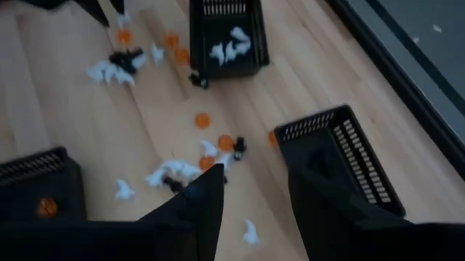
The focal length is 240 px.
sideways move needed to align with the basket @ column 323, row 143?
right: 12.2 centimeters
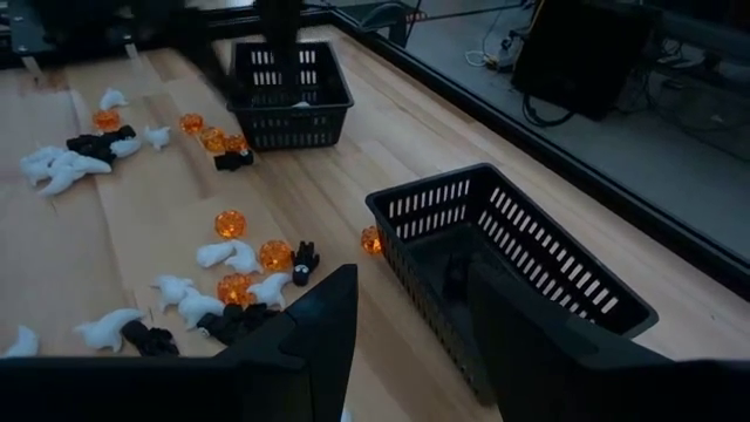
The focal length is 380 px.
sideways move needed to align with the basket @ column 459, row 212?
right: 5.5 centimeters
